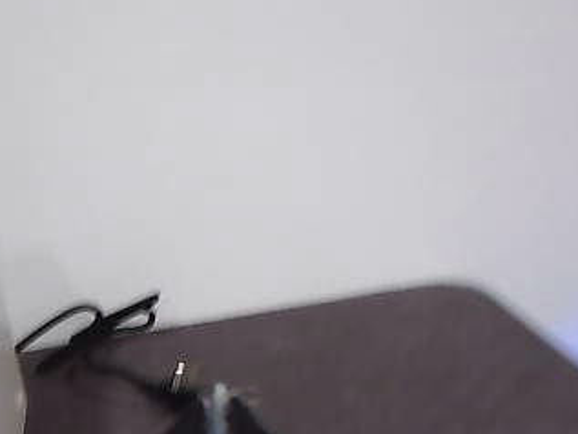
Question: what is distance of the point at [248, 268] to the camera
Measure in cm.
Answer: 89.5 centimetres

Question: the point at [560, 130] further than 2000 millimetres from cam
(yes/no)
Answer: No

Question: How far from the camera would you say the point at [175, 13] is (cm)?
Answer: 77.4 centimetres

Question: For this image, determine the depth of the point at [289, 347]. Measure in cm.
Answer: 83.6 centimetres

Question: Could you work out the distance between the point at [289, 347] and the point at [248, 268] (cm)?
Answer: 10.6 centimetres

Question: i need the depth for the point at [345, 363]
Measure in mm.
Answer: 798 millimetres

